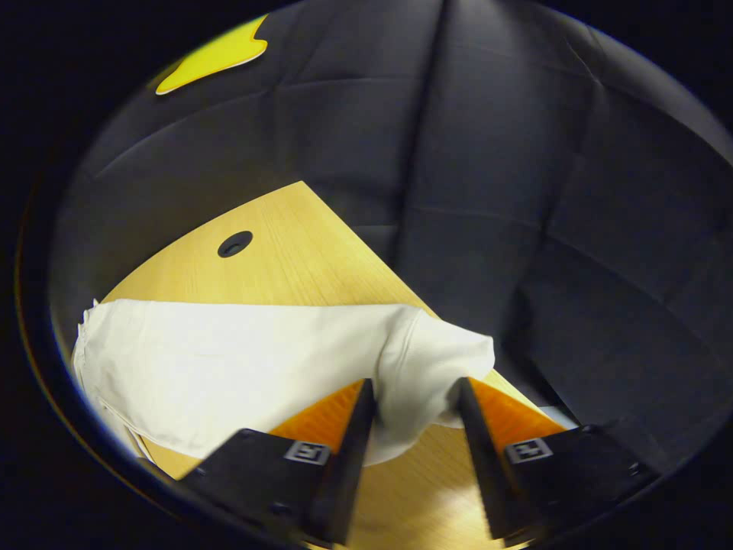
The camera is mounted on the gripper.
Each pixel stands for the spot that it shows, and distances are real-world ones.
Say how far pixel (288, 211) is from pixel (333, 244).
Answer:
12.4 cm or so.
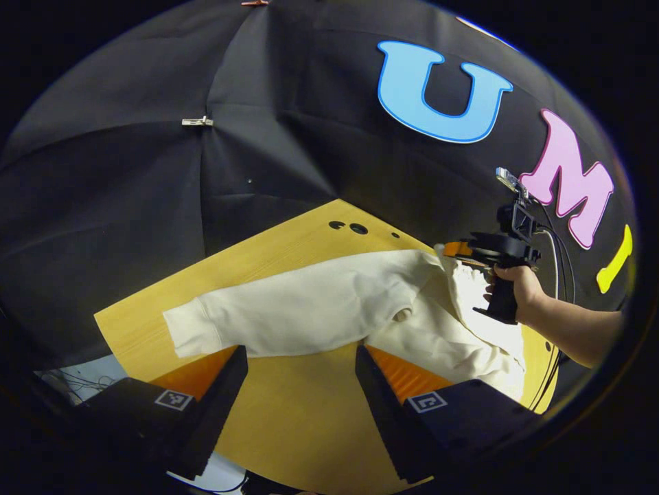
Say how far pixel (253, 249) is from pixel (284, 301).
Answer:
15.1 cm or so.
